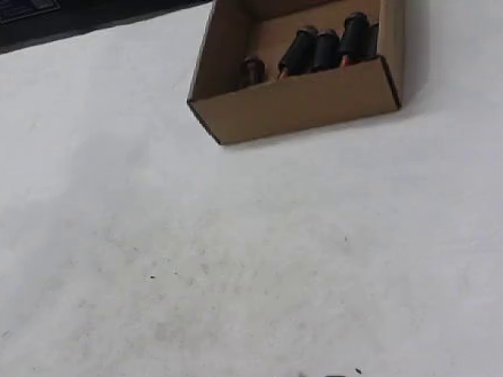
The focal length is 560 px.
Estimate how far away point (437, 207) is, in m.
0.336
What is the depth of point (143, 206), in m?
0.440
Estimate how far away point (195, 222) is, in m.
0.409
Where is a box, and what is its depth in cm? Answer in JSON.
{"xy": [244, 28], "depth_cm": 50.5}
